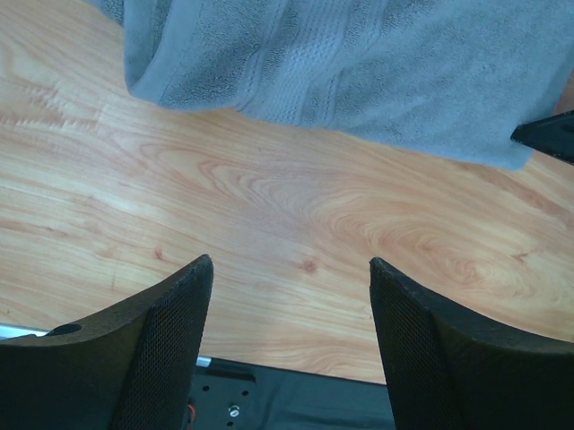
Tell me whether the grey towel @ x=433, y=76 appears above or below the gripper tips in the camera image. Above
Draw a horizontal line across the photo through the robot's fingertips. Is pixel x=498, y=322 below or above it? Below
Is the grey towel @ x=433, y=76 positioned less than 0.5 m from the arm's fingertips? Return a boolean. True
